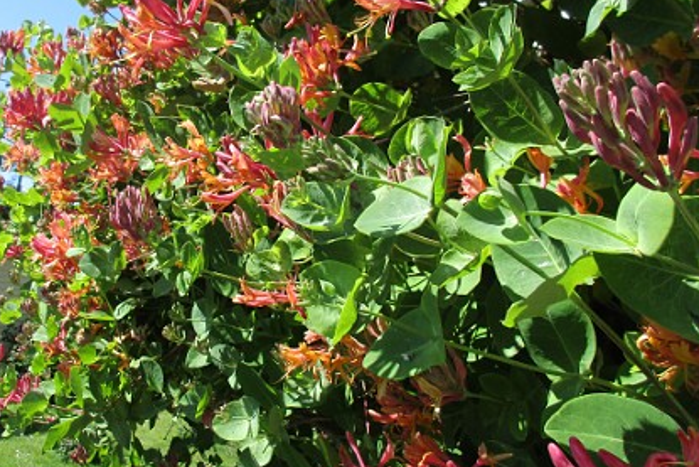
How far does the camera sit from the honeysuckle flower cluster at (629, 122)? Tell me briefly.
Looks like 0.451 m.
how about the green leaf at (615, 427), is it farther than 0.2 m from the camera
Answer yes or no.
yes
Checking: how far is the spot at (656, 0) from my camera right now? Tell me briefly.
Estimated at 0.605 m.
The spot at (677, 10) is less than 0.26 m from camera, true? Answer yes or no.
no
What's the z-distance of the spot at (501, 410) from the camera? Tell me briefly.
Roughly 0.657 m.
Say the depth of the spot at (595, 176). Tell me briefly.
Depth: 0.588 m.
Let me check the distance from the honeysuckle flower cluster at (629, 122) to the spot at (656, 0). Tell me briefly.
0.187 m or so.
